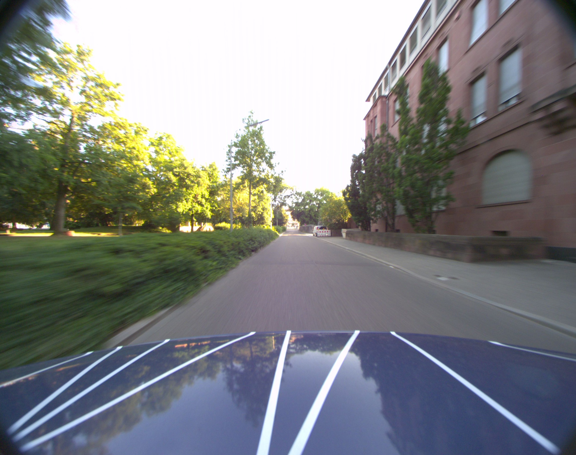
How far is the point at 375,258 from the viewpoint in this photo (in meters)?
10.5

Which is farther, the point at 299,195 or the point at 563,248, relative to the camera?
the point at 299,195

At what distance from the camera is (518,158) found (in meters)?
8.95

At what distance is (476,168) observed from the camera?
35.3 ft

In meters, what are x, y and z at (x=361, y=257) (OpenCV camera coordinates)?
(4.22, 1.61, 11.73)

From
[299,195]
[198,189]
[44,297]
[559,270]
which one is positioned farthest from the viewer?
[299,195]

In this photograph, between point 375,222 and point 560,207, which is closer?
point 560,207

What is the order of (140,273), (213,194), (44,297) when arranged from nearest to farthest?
(44,297) < (140,273) < (213,194)

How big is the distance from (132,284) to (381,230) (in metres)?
22.4

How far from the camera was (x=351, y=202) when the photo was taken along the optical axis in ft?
63.9

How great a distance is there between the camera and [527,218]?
8.34 m

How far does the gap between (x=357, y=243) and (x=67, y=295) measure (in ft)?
62.2

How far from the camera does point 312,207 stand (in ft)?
244

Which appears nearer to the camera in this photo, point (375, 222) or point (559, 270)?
point (559, 270)

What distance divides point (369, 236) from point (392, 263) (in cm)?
877

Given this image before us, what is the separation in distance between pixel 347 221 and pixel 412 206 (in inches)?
888

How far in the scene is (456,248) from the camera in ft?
27.3

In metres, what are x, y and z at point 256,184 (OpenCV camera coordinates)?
(-3.83, -5.36, 23.72)

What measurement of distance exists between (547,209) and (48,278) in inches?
560

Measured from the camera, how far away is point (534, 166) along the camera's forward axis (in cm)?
818

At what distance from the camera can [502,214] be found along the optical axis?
938 cm

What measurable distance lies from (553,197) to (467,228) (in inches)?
149

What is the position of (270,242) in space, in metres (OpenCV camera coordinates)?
(-1.90, 1.30, 20.82)
